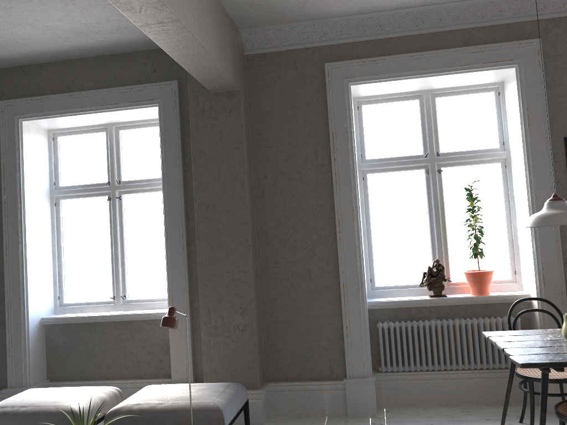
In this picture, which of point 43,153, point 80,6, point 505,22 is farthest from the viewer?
point 43,153

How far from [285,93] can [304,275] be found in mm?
1588

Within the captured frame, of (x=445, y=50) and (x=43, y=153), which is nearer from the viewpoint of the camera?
(x=445, y=50)

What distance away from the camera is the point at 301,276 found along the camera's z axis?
418cm

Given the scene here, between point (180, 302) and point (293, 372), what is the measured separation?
1143mm

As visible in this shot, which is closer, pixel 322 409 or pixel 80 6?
pixel 80 6

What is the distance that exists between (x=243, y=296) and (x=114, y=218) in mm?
1708

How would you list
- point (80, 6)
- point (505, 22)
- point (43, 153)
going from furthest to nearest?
point (43, 153)
point (505, 22)
point (80, 6)

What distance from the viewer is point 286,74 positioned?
428 centimetres

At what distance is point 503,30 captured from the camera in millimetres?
4046

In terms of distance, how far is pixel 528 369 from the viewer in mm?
3514

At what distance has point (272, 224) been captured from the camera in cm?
424

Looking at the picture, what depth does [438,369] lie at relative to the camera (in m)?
4.12

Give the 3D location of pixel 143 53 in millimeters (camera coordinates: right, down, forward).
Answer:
(-1476, -1449, 4480)

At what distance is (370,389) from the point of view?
400cm

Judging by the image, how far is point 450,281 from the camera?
435 centimetres

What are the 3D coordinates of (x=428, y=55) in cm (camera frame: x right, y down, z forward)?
(103, -131, 409)

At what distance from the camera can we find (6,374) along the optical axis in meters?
4.51

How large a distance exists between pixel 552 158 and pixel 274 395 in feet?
9.86

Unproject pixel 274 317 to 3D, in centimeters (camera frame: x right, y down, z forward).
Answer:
(-26, 90, 419)

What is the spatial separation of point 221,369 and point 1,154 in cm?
288

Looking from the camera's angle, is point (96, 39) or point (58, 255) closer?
point (96, 39)

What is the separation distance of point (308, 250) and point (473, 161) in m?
1.70
